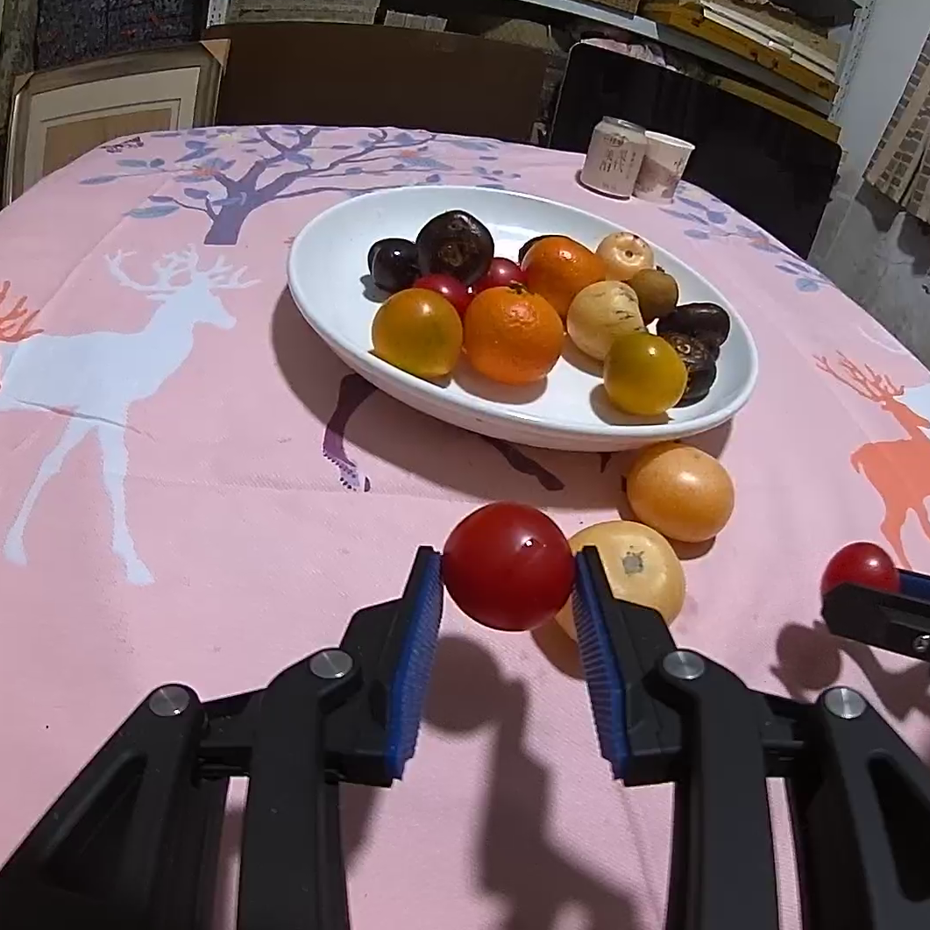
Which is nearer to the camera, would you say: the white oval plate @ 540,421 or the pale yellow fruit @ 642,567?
The pale yellow fruit

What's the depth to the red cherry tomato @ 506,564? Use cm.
11.0 centimetres

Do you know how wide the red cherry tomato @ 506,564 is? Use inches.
1.2 inches

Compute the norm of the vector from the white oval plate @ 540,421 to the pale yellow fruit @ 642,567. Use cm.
6.1 centimetres

